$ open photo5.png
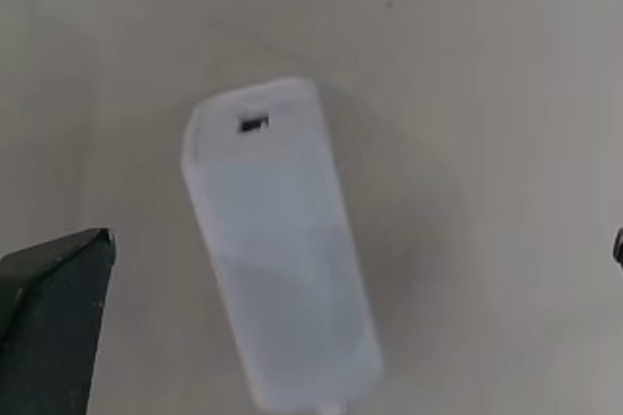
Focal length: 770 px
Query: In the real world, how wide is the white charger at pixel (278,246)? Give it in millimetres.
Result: 22
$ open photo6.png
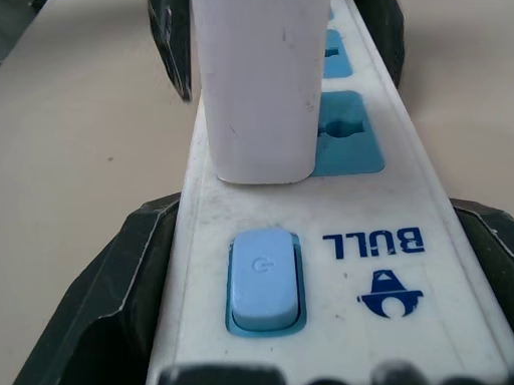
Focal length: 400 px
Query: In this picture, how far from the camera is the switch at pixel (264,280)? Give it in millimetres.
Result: 67
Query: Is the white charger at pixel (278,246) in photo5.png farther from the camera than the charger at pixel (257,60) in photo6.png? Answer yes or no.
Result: Yes
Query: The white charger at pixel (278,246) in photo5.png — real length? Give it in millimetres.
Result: 56
